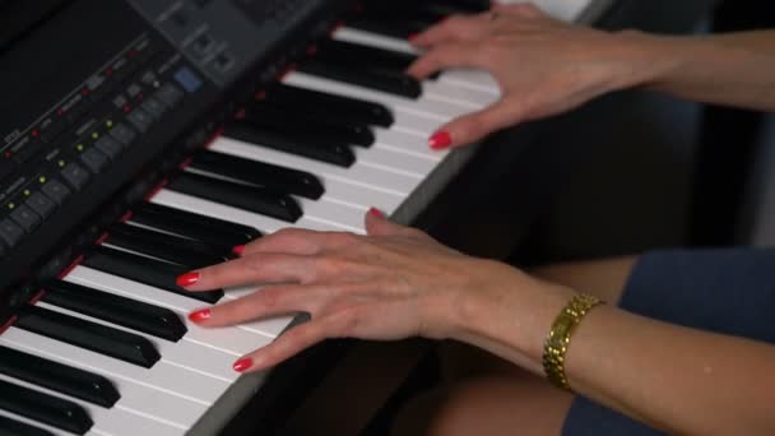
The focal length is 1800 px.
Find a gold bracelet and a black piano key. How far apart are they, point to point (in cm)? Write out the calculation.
Gold bracelet: at (565, 337), depth: about 99.9 cm
Black piano key: at (115, 310), depth: about 102.9 cm
Difference across the image: about 25.4 cm
Depth difference = 102.9 - 99.9 = 3.0 cm
Straight-line distance = sqrt(difference across the image^2 + depth difference^2) = sqrt(25.4^2 + 3.0^2) = 25.6 cm
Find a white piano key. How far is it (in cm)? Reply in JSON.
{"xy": [328, 174], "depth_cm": 114.3}
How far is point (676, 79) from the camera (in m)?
1.215
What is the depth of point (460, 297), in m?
1.013
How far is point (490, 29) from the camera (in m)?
1.252
